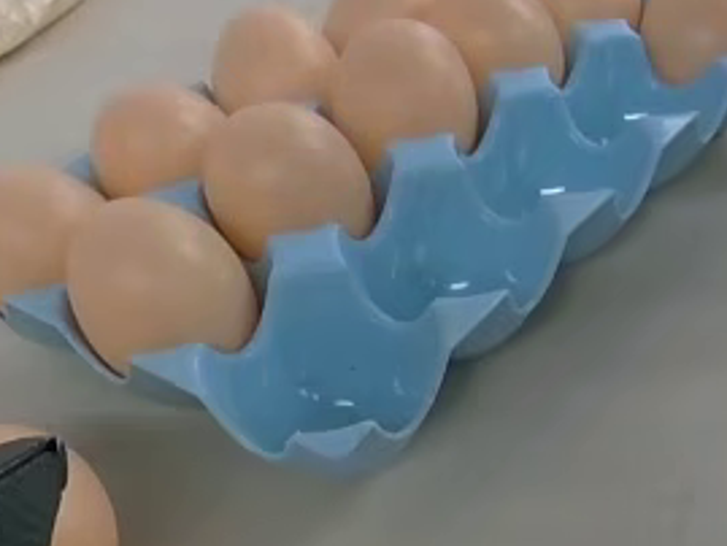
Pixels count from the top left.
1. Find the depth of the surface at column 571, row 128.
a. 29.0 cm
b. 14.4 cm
a
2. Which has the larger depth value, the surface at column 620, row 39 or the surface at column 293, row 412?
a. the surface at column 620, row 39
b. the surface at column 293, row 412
a
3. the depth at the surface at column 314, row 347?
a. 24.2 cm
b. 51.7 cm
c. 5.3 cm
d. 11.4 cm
a
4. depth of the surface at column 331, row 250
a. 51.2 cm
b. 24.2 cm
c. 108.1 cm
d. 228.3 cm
b
